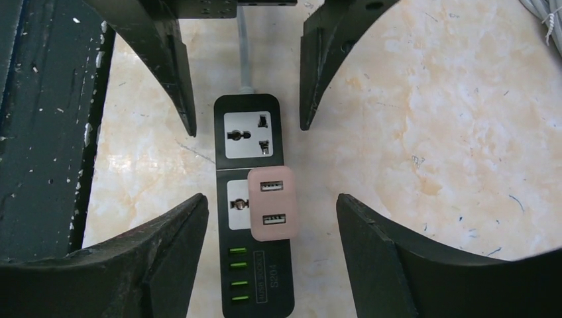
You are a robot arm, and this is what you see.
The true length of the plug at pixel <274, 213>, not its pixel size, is 3.9 cm.
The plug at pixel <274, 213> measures 2.4 cm across.
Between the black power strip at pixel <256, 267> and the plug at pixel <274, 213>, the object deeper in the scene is the black power strip.
